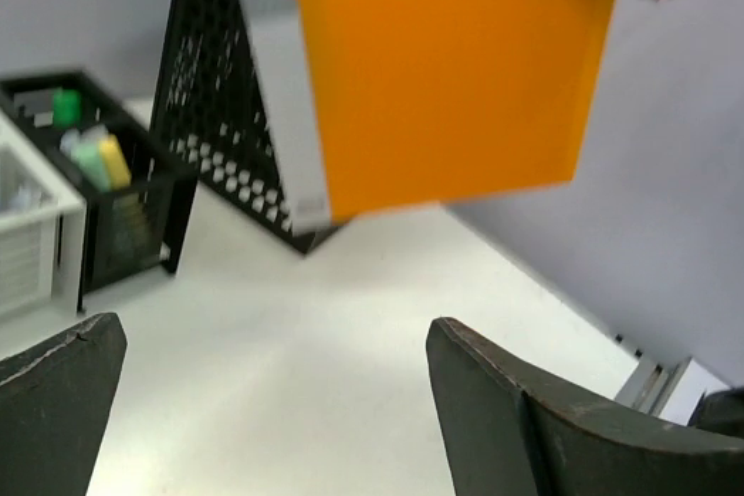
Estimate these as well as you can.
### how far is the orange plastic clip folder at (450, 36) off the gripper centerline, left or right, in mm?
Right: 105 millimeters.

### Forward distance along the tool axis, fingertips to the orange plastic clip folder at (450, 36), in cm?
25.9 centimeters.

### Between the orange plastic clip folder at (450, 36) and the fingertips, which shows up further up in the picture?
The orange plastic clip folder at (450, 36).

